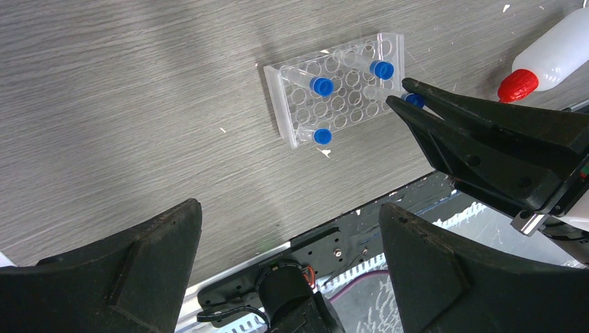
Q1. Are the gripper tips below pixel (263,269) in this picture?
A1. No.

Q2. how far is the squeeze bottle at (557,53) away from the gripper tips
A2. 414 mm.

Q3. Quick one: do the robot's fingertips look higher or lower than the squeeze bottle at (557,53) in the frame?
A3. Lower.

